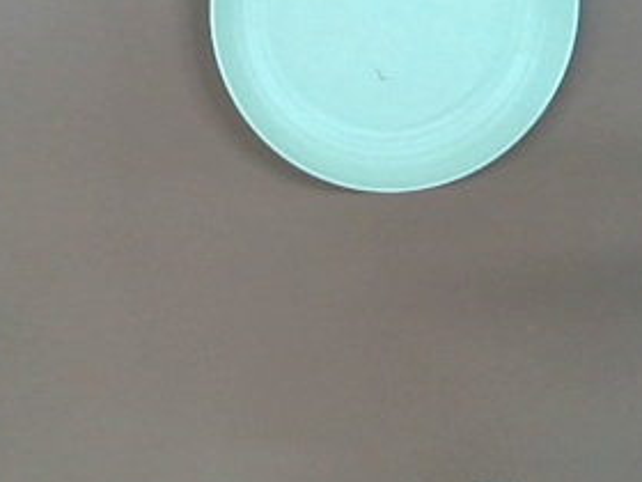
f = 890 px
In camera coordinates, the spot at (166,134) has a depth of 57.7 centimetres.
Relative to the camera, the spot at (251,113) sits at a depth of 55.4 centimetres.
The spot at (205,129) has a depth from the camera of 57.8 centimetres.
The camera is separated from the spot at (175,173) by 58.5 centimetres.
The depth of the spot at (44,320) is 61.3 centimetres.
In camera coordinates, the spot at (24,150) has a depth of 57.7 centimetres.
Between the spot at (205,129) and the spot at (44,320), the distance is 17.7 centimetres.
